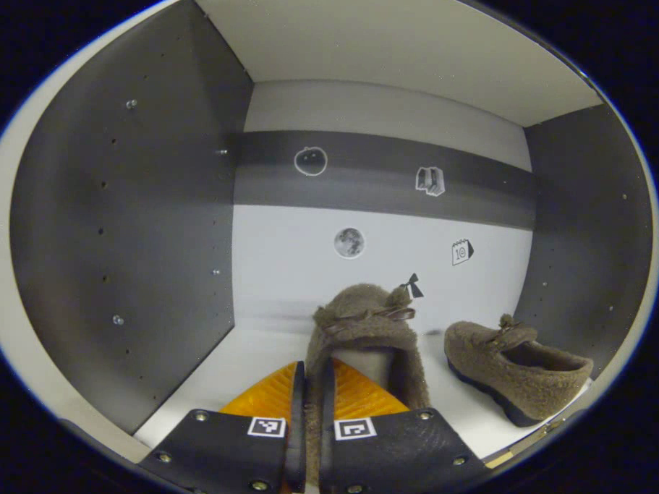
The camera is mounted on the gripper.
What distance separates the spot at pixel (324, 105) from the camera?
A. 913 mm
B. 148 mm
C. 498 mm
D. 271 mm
D. 271 mm
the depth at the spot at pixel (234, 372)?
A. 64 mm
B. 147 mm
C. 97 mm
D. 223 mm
D. 223 mm
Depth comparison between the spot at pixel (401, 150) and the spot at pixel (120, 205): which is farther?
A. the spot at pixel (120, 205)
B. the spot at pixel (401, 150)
B. the spot at pixel (401, 150)
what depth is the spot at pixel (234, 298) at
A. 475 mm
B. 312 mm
B. 312 mm
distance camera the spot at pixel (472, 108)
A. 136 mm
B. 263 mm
B. 263 mm
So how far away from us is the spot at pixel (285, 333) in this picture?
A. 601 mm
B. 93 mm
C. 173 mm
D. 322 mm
D. 322 mm
